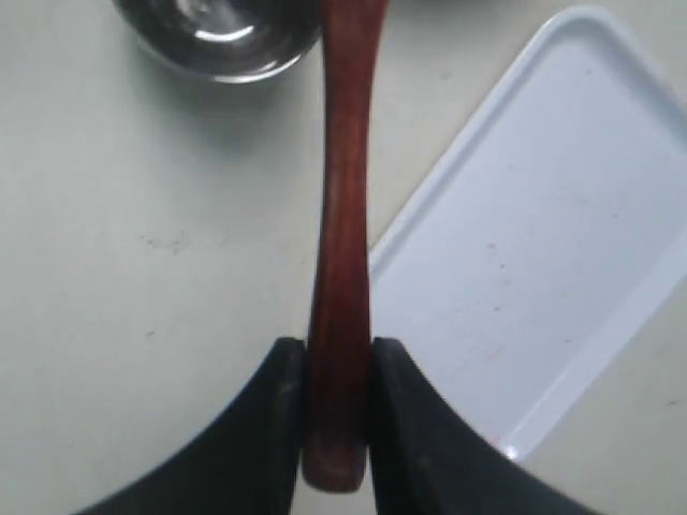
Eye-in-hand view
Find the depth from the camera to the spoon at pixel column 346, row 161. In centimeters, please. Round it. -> I'd say 10 centimeters.
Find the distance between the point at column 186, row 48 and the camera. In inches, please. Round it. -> Roughly 8 inches.
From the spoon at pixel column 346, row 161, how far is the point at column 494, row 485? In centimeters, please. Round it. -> Roughly 6 centimeters.
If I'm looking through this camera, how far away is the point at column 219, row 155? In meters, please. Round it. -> 0.25 meters, roughly.
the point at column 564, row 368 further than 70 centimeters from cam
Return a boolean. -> false
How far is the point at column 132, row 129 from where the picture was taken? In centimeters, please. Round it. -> I'd estimate 23 centimeters.
